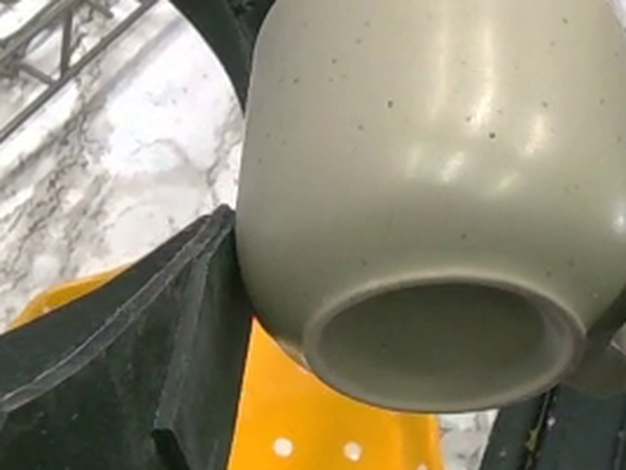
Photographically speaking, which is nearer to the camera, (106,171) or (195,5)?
(195,5)

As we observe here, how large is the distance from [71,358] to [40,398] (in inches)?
0.43

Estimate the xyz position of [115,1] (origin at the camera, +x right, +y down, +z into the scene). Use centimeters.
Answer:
(-12.0, -14.4, 58.2)

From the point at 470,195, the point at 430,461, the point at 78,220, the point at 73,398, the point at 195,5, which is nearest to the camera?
the point at 73,398

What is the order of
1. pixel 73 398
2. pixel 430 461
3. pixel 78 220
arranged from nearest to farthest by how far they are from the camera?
pixel 73 398, pixel 430 461, pixel 78 220

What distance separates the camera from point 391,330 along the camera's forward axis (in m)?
0.13

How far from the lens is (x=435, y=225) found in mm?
114

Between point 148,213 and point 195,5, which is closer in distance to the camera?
point 195,5

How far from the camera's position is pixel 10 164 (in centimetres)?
50.5

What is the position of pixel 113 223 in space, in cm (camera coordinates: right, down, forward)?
(-10.0, -0.8, 50.0)

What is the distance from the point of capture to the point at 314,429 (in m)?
0.41

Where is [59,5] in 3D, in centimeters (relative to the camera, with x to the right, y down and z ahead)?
(-14.3, -13.2, 54.7)

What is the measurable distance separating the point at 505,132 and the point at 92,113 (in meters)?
0.45

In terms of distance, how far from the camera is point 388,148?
11.7cm

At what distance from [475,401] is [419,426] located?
0.911 feet

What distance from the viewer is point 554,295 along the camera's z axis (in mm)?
118

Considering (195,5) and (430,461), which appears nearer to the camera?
(195,5)

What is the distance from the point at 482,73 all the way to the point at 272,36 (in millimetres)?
38

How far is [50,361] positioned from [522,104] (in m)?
0.06

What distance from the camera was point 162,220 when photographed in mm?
507

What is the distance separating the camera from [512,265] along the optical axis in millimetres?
115

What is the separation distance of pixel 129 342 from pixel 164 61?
48.6 cm

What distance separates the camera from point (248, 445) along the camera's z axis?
403mm
